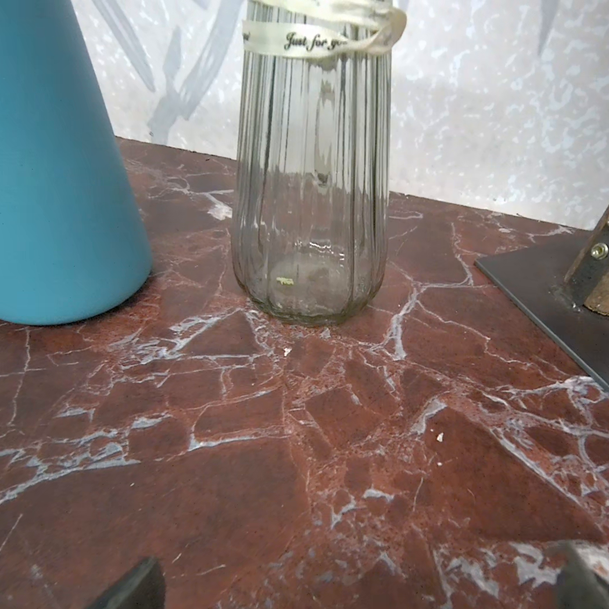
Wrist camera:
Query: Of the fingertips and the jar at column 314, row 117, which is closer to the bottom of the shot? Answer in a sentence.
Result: The fingertips are closer to the bottom edge than the jar at column 314, row 117.
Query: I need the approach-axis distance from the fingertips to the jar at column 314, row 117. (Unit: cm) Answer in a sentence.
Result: The along-axis distance from the fingertips to the jar at column 314, row 117 works out to 14.4 cm.
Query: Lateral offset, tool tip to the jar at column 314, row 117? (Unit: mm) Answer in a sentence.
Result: Seen from the wrist camera, the jar at column 314, row 117 is offset from the fingertips by 22 mm to the left.
